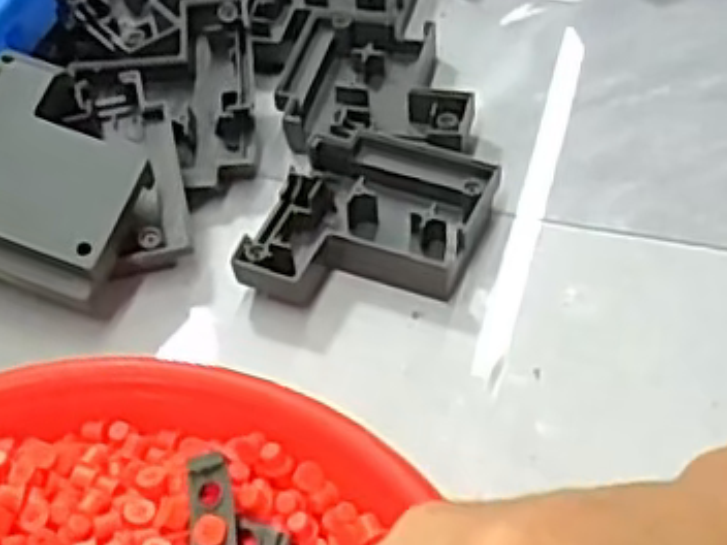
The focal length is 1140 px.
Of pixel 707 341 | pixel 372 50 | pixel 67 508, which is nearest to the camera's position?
pixel 67 508

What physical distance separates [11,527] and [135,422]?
0.168 feet

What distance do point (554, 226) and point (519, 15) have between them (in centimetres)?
14.9

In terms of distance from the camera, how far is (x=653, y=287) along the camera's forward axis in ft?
1.387

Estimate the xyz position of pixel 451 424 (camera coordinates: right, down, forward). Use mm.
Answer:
(29, 50, 384)

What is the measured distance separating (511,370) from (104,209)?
15.5cm

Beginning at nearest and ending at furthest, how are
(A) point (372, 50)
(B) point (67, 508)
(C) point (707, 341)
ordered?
(B) point (67, 508) < (C) point (707, 341) < (A) point (372, 50)

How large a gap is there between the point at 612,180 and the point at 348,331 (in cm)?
12.9

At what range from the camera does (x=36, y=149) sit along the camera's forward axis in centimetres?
41.7

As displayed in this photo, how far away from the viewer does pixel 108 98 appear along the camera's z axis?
1.531 ft

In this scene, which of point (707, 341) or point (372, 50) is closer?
point (707, 341)

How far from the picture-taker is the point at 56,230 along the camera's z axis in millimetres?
405

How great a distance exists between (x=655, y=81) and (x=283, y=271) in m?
0.196

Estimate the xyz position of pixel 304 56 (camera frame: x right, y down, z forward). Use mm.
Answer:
(-27, -99, 521)

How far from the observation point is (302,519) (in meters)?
0.349

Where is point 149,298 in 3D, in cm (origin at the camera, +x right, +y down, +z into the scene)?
(-8.1, 1.0, 43.3)

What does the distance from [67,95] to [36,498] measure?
16.8cm

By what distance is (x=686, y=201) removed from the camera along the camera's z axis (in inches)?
17.56

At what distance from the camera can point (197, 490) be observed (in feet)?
1.125

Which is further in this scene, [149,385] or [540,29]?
[540,29]

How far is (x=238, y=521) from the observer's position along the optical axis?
338 millimetres

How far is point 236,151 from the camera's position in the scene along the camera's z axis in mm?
480

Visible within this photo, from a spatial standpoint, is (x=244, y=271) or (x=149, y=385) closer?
(x=149, y=385)
